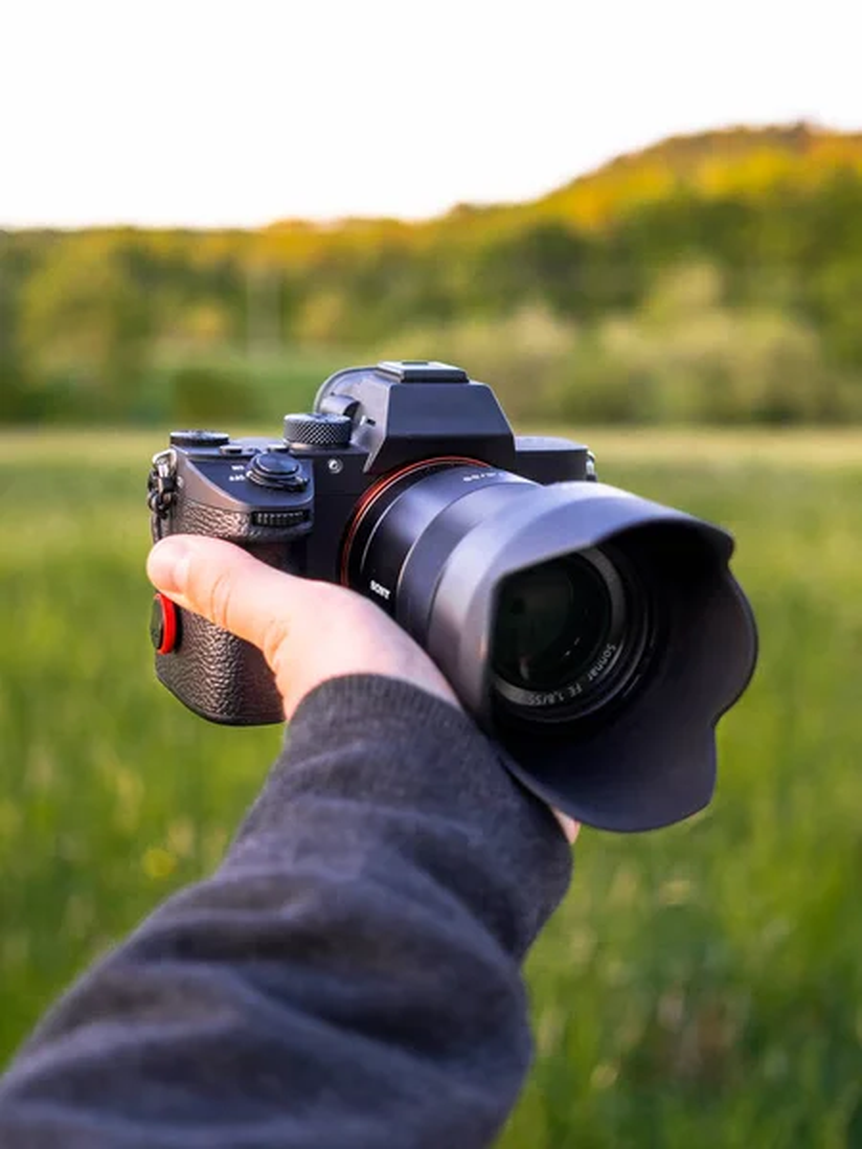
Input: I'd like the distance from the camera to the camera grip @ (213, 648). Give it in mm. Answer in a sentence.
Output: Seen from the camera, the camera grip @ (213, 648) lies at a depth of 520 mm.
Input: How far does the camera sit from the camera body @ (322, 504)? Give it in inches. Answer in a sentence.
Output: The estimated depth of the camera body @ (322, 504) from the camera is 21.2 in.
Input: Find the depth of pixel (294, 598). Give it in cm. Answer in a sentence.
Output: From the viewpoint of this photo, pixel (294, 598) is 45.3 cm away.
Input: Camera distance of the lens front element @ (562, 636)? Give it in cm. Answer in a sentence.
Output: From the lens, the lens front element @ (562, 636) is about 48.6 cm away.
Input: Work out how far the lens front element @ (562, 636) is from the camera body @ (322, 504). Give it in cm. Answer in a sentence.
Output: Measured point to point, the lens front element @ (562, 636) and the camera body @ (322, 504) are 8.3 cm apart.
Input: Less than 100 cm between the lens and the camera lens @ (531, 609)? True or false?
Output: true
